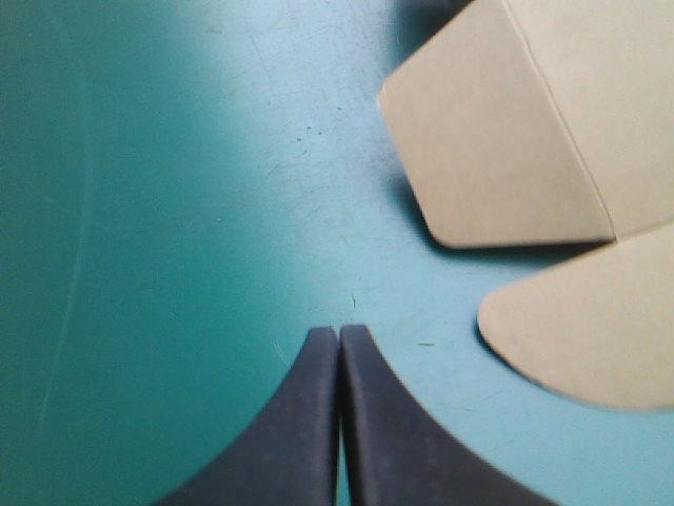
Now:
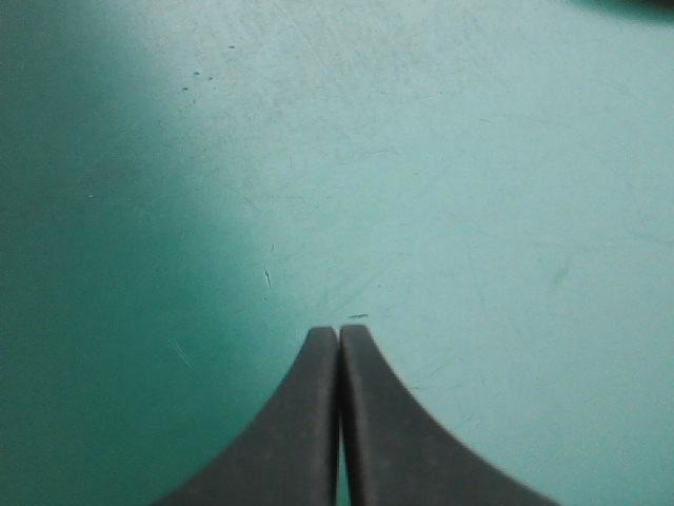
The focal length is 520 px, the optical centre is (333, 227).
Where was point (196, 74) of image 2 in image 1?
[309, 128]
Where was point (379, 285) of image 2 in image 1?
[445, 321]
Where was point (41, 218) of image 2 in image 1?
[180, 232]
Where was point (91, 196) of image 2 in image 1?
[219, 219]
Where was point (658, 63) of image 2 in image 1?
out of view
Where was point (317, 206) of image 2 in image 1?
[399, 248]
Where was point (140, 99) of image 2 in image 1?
[263, 145]
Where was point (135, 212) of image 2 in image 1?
[252, 236]
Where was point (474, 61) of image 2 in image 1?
hidden
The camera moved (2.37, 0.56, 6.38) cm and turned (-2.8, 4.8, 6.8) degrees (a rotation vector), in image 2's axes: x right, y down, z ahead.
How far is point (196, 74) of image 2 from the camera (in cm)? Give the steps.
Same point in image 1: (309, 128)
Lens distortion: small
Corrected for the turn = (309, 128) rotated by (2.8, -4.8, -6.8) degrees = (251, 107)
Shift in x = 251 - 196 = 55 px
Pixels from centre = 251 - 333 = -82 px
Depth = (focal length × move right - pixels from centre × move ahead) / shift = (520 × 2.37 - (-82) × 6.38) / 55 = (1232.4 - (-523.16)) / 55 = 1755.56 / 55 = 31.9 cm
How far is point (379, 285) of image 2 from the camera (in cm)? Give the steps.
Same point in image 1: (445, 321)
Lens distortion: small
Corrected for the turn = (445, 321) rotated by (2.8, -4.8, -6.8) degrees = (408, 283)
Shift in x = 408 - 379 = 29 px
Pixels from centre = 408 - 333 = 75 px
Depth = (focal length × move right - pixels from centre × move ahead) / shift = (520 × 2.37 - 75 × 6.38) / 29 = (1232.4 - 478.5) / 29 = 753.9 / 29 = 26.0 cm
